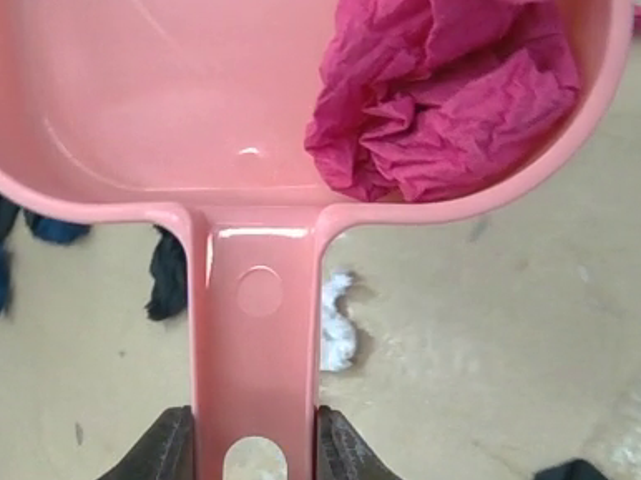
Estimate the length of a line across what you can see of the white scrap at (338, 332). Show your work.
Real size ≈ 5.4 cm
Edges: (338, 271), (338, 371)
Size in the image = 371 − 271 = 100 px
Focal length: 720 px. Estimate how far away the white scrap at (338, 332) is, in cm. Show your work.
Depth = focal length × real size / size in the image = 720 × 5.4 / 100 = 38.9 cm
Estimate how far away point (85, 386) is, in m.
0.461
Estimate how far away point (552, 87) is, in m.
0.133
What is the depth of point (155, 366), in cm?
43.4
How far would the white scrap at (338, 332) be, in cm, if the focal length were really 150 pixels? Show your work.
Depth = focal length × real size / size in the image = 150 × 5.4 / 100 = 8.1 cm
